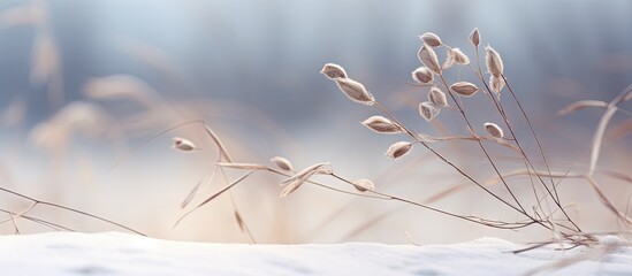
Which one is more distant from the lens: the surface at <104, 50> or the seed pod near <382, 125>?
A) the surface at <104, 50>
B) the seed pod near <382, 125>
A

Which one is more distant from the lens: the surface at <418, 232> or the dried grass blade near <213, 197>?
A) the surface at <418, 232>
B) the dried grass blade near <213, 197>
A

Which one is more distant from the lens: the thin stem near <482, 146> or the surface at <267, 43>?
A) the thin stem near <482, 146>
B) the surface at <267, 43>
B

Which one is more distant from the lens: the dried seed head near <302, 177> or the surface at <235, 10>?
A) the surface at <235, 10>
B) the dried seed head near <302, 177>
A

